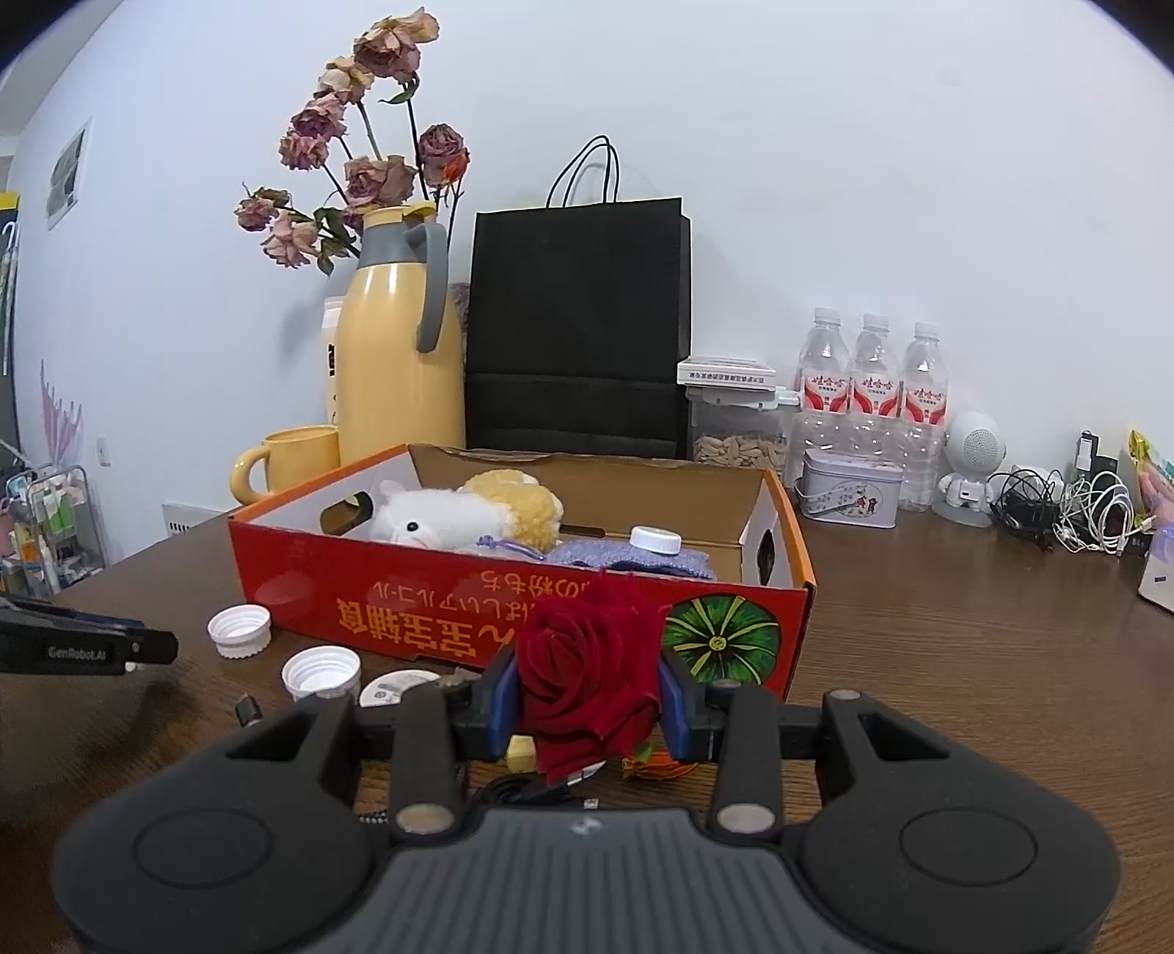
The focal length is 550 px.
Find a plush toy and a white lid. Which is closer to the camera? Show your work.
Plush toy: pixel (499, 505), depth: about 32.5 cm
White lid: pixel (238, 630), depth: about 26.8 cm
Comparison: 26.8 < 32.5
Closer: white lid
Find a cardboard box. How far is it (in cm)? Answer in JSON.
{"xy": [307, 561], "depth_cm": 27.2}
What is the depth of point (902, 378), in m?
0.550
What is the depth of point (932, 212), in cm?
49.5
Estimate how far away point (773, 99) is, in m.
0.504
